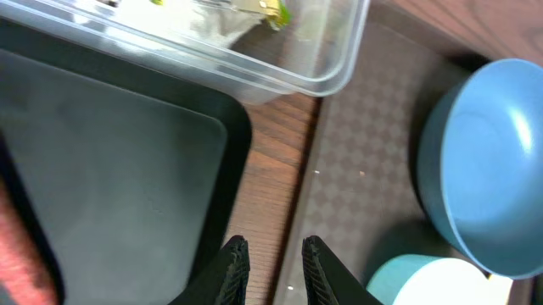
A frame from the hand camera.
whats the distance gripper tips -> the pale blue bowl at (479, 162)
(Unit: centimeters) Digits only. 30.9
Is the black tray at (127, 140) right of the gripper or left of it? left
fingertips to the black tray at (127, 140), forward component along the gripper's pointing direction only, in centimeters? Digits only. 10.4
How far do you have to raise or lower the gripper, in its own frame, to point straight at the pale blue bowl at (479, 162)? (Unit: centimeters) down by 7.0
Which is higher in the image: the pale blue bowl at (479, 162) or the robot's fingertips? the pale blue bowl at (479, 162)
